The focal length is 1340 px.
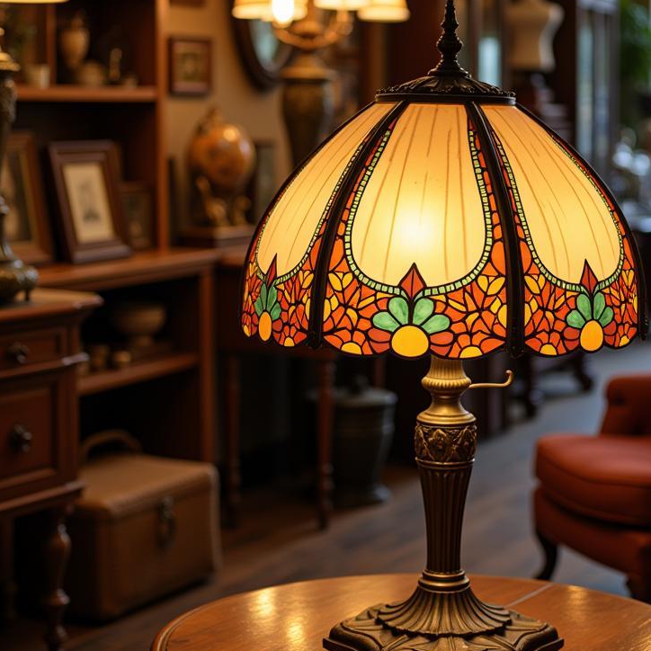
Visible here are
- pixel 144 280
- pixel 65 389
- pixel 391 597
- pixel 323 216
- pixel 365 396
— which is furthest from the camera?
pixel 365 396

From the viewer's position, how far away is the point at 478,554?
4320mm

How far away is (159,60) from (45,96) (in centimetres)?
54

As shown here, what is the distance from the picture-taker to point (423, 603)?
169 centimetres

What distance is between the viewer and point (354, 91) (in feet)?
19.2

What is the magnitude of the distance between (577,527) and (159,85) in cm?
194

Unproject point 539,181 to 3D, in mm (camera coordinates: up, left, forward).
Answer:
(165, -244, 1520)

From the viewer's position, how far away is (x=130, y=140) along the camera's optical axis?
4468 mm

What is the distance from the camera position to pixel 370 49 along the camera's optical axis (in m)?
5.88

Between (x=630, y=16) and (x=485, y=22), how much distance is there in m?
3.11

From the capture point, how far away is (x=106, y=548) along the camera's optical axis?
3.68m

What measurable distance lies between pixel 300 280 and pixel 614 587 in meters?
2.76

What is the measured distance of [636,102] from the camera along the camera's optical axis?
30.7 feet

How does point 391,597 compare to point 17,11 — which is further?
point 17,11

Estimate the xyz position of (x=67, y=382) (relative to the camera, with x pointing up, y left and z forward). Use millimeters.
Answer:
(-145, 654, 3437)

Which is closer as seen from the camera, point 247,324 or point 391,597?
point 247,324

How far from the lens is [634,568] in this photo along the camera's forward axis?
11.2ft

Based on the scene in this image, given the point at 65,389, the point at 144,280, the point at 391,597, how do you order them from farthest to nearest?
1. the point at 144,280
2. the point at 65,389
3. the point at 391,597

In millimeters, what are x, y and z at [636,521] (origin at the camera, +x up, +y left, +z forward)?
(-506, -803, 3456)

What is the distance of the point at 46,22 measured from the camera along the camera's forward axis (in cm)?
404

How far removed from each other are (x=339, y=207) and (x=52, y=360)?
2010mm

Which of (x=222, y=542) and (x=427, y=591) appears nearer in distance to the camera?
(x=427, y=591)

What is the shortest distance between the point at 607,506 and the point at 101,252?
67.1 inches
